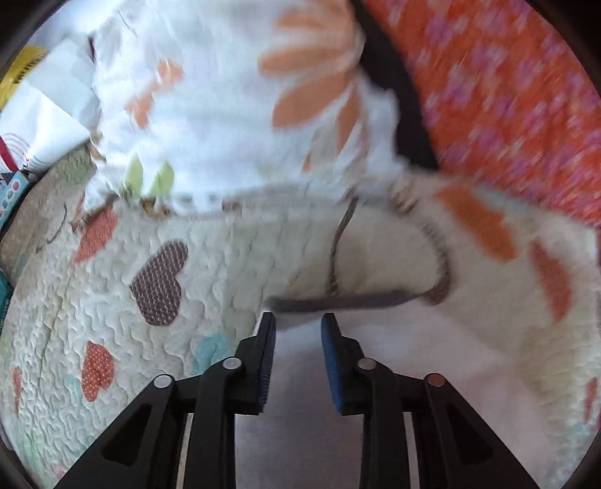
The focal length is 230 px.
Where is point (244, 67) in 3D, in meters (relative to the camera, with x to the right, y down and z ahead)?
(-0.041, -0.148, 0.130)

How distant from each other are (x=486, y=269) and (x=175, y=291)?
268 mm

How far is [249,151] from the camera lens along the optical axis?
0.587 ft

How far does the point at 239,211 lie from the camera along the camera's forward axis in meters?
0.208

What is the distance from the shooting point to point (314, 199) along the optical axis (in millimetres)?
202

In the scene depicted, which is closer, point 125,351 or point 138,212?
point 125,351

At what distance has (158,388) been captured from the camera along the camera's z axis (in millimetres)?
63

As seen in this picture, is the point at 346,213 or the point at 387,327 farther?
the point at 346,213

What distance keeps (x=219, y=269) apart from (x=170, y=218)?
0.096 m

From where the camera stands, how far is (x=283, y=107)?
0.151 metres

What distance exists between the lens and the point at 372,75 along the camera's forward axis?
6.69 inches

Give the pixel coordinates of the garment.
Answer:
(300, 375)

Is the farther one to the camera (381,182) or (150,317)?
(381,182)

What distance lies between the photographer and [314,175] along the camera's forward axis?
0.197 metres

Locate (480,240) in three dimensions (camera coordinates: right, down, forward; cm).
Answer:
(17.2, -1.7, 16.5)

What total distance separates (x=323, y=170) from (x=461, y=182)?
190 mm

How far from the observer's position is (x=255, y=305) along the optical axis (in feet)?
0.531

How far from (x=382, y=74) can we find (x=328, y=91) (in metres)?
0.090
